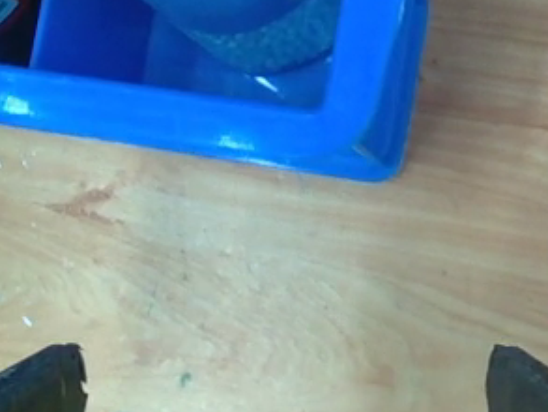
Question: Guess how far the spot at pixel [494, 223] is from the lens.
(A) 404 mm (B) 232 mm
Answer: (B) 232 mm

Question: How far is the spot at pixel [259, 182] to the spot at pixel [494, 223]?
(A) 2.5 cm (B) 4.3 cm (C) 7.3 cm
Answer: (C) 7.3 cm

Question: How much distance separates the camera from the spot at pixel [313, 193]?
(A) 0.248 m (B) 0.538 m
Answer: (A) 0.248 m

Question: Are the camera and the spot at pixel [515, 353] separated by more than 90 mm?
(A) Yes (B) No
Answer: (A) Yes

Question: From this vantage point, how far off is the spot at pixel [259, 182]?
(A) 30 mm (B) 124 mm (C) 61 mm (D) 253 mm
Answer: (D) 253 mm

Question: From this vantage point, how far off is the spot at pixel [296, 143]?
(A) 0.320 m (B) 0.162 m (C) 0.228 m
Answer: (B) 0.162 m

